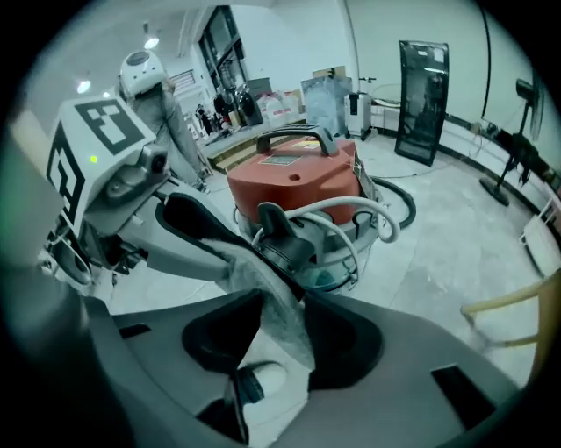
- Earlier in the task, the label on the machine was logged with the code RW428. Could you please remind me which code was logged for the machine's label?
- The code logged for the machine's label was RW428.
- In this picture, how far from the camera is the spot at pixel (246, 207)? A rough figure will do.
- Around 187mm
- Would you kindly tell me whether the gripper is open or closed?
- The gripper appears to be open, with a gap between its two dark fingers.
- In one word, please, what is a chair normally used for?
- Sitting
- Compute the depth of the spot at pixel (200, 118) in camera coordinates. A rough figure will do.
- Around 4633mm
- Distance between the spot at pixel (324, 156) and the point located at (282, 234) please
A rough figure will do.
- Around 123mm
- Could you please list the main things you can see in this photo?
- I can see a red-topped machine with hoses, a white cube with black markers, a person in a white helmet, a black stand fan, a tall dark panel, a cluttered counter and part of a wooden chair.
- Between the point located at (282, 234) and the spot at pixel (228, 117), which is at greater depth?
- The spot at pixel (228, 117)
